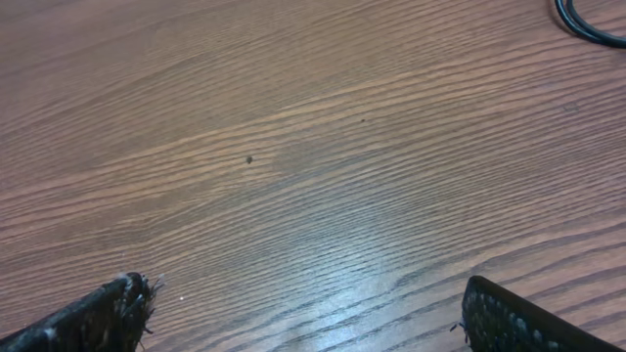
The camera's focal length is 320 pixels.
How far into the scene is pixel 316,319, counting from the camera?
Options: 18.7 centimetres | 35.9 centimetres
18.7 centimetres
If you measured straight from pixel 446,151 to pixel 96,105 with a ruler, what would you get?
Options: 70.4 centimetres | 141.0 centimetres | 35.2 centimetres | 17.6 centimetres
35.2 centimetres
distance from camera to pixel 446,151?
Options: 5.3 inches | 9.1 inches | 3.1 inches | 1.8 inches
9.1 inches
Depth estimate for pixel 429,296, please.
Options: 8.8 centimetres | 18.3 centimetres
18.3 centimetres
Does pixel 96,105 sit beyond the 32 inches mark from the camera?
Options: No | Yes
No
